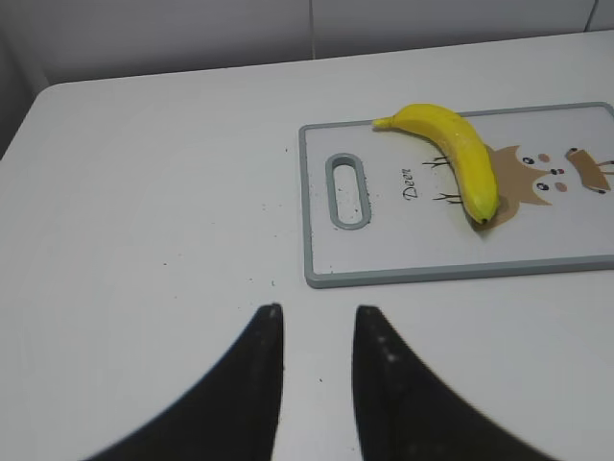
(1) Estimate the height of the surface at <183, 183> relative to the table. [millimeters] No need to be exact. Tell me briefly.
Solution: Its height is 0 mm.
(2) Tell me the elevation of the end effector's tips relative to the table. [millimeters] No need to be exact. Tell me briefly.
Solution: The tips are 236 mm up.
